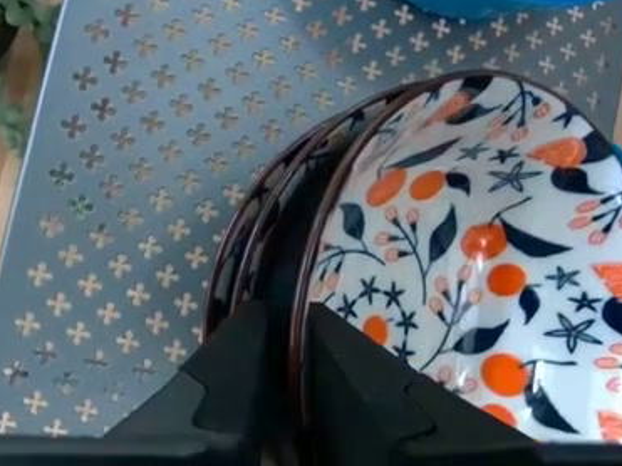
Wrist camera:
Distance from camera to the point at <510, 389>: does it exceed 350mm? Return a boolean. false
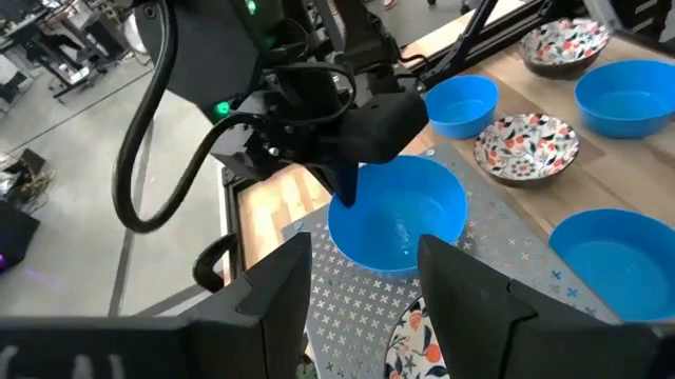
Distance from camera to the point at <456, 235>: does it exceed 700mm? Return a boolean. false
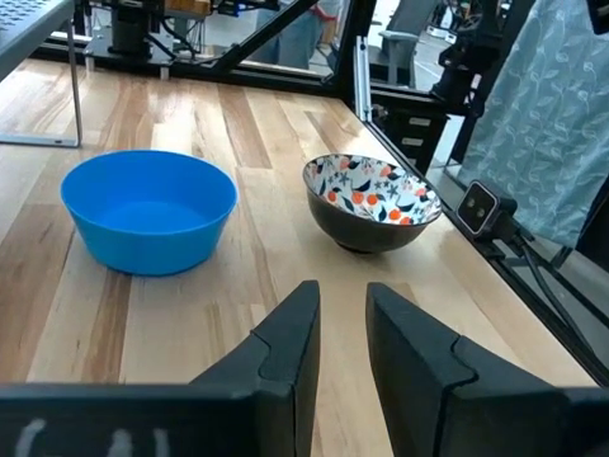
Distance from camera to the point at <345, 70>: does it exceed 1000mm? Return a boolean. false
